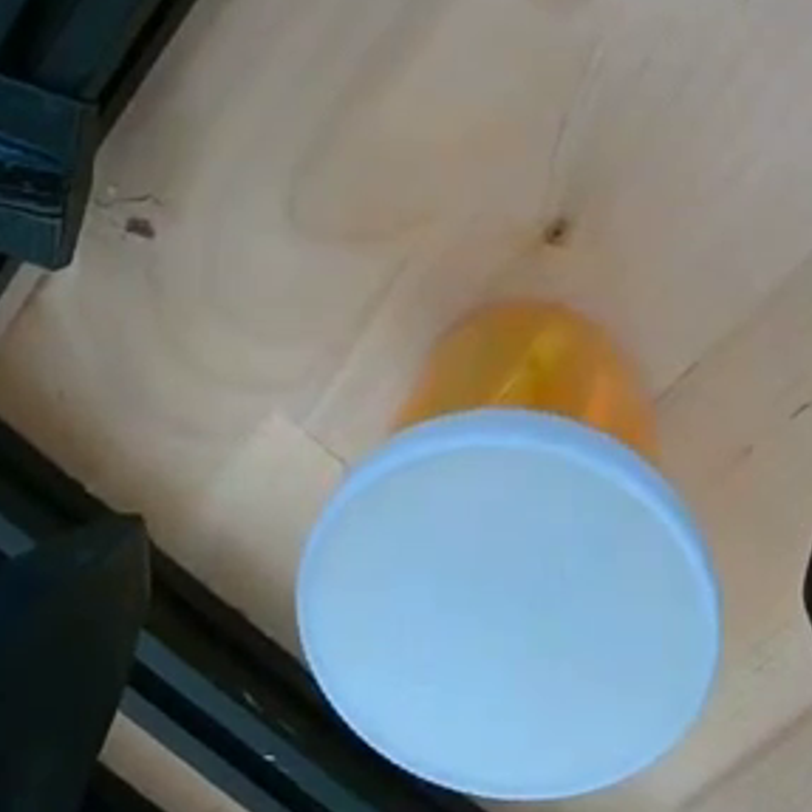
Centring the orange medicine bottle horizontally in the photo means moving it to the left.
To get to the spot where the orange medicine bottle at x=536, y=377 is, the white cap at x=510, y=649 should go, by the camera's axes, 9 mm to the right, 30 mm up and 42 mm forward.
